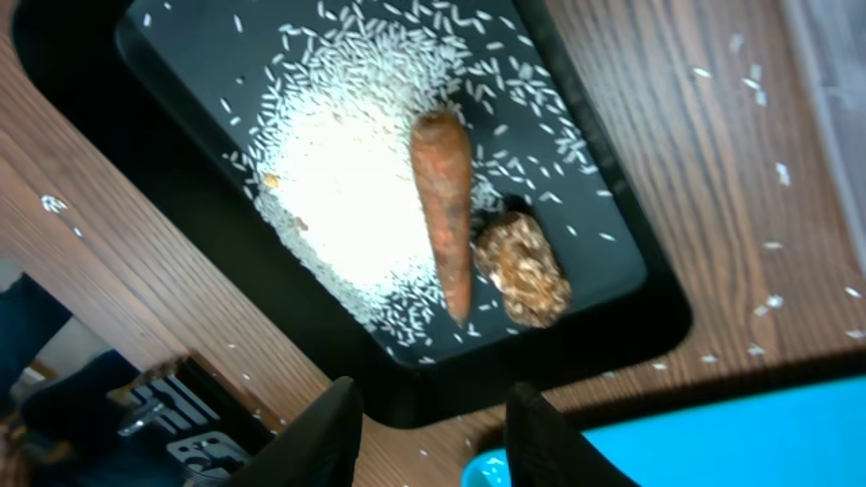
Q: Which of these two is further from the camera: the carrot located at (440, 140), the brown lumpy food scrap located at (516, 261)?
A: brown lumpy food scrap
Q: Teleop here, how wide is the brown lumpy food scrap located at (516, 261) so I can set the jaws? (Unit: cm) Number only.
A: 3.2
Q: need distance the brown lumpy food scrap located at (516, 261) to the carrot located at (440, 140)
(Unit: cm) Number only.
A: 7.6
